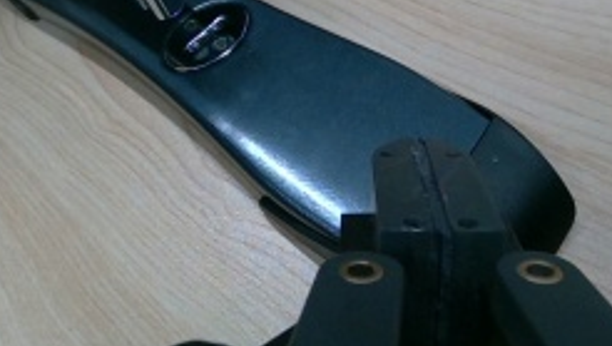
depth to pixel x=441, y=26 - 15.8 cm
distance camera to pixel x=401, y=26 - 16.2 cm
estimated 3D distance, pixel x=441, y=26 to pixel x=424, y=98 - 4.1 cm
